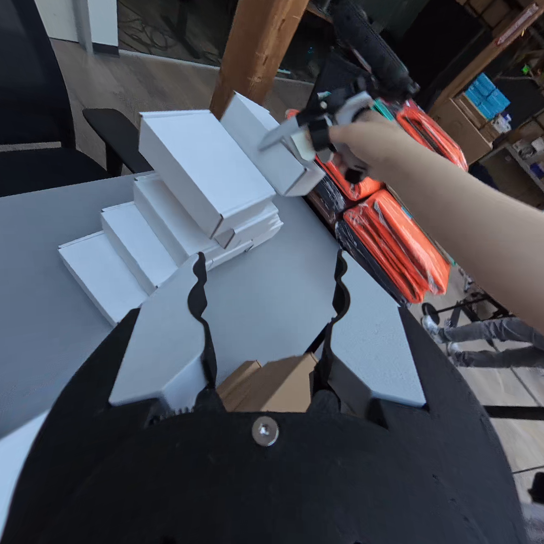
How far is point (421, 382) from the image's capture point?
63 millimetres

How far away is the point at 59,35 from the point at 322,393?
260.8cm

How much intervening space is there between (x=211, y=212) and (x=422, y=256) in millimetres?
640

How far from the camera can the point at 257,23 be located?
87.1 centimetres

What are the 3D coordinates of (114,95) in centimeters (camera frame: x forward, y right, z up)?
(155.5, -107.6, 120.2)

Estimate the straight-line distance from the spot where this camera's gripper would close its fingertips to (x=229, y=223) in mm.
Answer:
162

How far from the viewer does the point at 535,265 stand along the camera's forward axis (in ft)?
0.690

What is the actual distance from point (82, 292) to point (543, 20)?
6.770m

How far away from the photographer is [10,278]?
1.147 feet

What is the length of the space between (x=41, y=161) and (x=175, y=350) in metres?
0.884

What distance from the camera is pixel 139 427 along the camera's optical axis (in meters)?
0.054

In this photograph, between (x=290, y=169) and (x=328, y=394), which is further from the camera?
(x=290, y=169)

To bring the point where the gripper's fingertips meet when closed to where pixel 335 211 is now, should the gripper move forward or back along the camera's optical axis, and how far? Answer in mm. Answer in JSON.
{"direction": "forward", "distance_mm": 588}

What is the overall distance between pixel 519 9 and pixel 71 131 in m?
6.758

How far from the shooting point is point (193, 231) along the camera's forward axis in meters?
0.360

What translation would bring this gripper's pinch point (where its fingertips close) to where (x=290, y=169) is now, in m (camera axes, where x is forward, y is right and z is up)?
(0.178, 0.027, 0.134)

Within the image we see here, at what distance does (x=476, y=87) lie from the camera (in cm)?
203.9

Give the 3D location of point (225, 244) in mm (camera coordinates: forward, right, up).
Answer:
(363, -74, 43)

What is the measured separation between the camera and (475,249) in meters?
0.238

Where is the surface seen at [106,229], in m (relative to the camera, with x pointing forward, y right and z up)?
(0.377, -0.273, 0.069)

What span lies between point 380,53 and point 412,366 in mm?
347

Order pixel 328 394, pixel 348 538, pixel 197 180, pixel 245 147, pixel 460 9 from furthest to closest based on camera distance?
pixel 460 9 > pixel 245 147 > pixel 197 180 > pixel 328 394 > pixel 348 538

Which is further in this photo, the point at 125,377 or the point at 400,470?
the point at 125,377

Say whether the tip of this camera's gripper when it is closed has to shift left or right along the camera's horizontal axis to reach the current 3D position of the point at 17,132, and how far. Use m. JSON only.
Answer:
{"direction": "left", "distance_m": 0.652}

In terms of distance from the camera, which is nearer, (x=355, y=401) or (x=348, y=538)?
(x=348, y=538)

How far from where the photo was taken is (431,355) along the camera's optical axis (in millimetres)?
70

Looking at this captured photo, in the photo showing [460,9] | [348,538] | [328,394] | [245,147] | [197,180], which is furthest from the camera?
[460,9]
